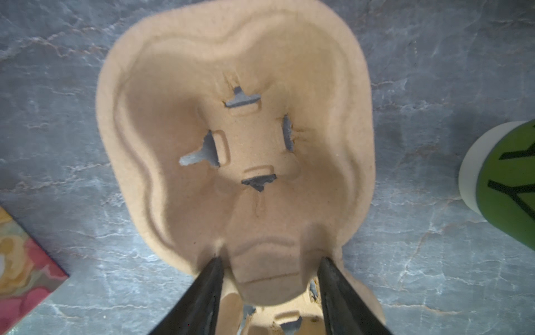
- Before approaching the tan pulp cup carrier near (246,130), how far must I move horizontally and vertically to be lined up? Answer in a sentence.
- Translate 1.3 cm to the left and 5.3 cm up.
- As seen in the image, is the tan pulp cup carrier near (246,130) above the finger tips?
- Yes.
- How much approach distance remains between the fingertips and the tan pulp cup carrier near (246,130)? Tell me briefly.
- 4.6 cm more.
